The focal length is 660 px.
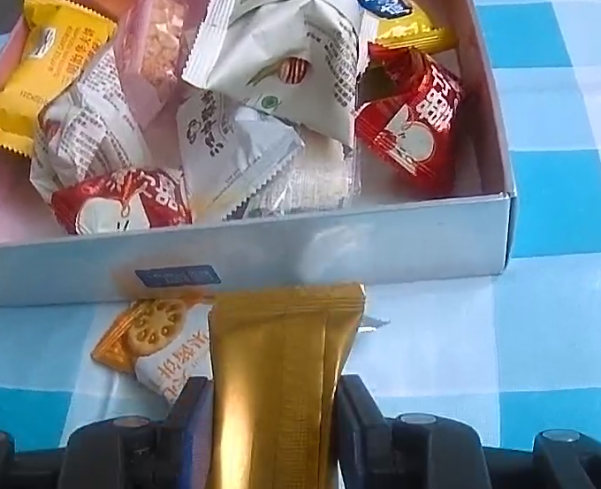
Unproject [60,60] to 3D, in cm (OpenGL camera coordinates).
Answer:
(-12.3, 9.5, -31.4)

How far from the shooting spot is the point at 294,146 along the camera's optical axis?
0.832 ft

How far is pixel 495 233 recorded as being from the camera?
8.71 inches

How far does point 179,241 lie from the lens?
23.1 centimetres

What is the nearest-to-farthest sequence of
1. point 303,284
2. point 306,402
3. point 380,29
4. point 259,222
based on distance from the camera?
point 306,402, point 259,222, point 303,284, point 380,29

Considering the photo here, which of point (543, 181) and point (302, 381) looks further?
point (543, 181)

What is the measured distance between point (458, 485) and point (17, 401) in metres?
0.228

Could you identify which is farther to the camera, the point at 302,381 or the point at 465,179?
the point at 465,179

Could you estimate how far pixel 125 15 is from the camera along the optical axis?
34.1 centimetres

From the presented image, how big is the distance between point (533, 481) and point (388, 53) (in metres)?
0.217

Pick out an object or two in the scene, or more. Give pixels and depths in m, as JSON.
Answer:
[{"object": "gold stick packet", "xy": [274, 419], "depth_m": 0.129}]

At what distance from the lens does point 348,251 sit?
0.763 feet

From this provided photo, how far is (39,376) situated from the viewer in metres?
0.260

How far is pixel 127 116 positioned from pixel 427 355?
15.8cm

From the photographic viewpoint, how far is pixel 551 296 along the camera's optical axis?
0.233 meters

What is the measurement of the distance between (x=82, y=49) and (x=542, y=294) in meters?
0.255

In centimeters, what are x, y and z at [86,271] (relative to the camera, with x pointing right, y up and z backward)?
(-8.5, -1.1, -25.2)

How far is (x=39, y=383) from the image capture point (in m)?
0.258
